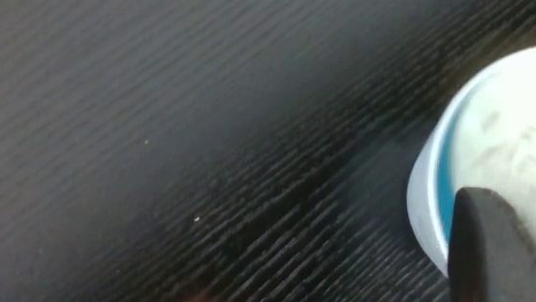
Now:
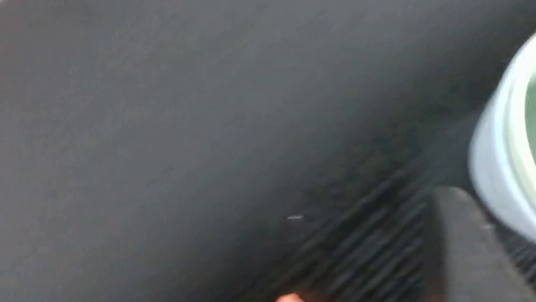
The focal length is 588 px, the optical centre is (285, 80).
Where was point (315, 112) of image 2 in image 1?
[226, 102]
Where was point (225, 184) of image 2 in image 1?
[120, 178]
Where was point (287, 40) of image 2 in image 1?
[200, 22]
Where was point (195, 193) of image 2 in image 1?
[85, 189]
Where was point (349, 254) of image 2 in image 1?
[254, 259]
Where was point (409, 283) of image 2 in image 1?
[317, 290]
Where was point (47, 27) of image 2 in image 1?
out of view
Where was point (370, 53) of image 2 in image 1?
[289, 42]
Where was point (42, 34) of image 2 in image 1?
out of view
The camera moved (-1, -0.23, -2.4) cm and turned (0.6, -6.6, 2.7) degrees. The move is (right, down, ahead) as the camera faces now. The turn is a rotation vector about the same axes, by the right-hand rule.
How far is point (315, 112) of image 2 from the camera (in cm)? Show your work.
In image 1: (226, 102)
Lens distortion: small
Without the rotation = (226, 102) rotated by (-0.6, 6.6, -2.7) degrees = (295, 109)
Shift in x = 295 - 315 = -20 px
Pixels from centre = 295 - 285 = 10 px
Depth = (focal length * move right - pixels from centre * move ahead) / shift = (588 * (-1) - 10 * (-2.4)) / (-20) = (-588 - (-24)) / (-20) = -564 / (-20) = 28.2 cm
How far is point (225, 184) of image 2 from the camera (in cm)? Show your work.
In image 1: (120, 178)
Lens distortion: small
Without the rotation = (120, 178) rotated by (-0.6, 6.6, -2.7) degrees = (196, 188)
Shift in x = 196 - 225 = -29 px
Pixels from centre = 196 - 285 = -89 px
Depth = (focal length * move right - pixels from centre * move ahead) / shift = (588 * (-1) - (-89) * (-2.4)) / (-29) = (-588 - 213.6) / (-29) = -801.6 / (-29) = 27.6 cm
